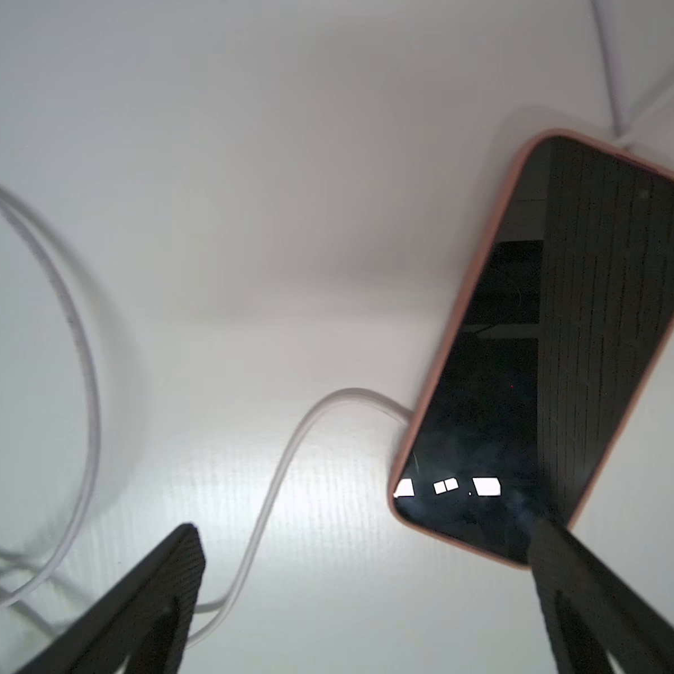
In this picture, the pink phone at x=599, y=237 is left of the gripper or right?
Right

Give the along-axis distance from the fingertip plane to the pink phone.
3.1 inches

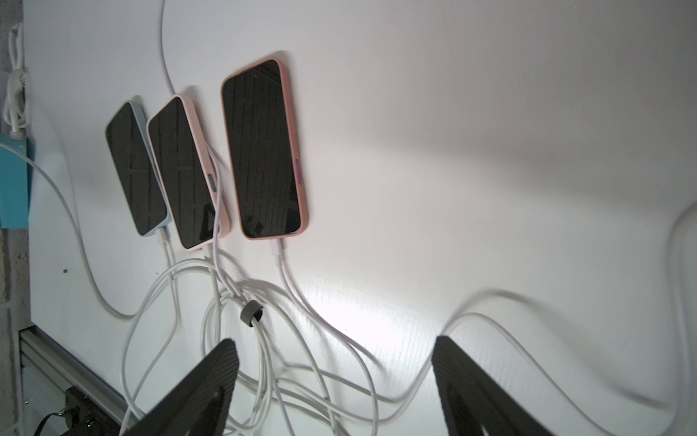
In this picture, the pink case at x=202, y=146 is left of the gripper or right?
Left

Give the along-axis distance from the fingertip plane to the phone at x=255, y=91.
7.7 inches

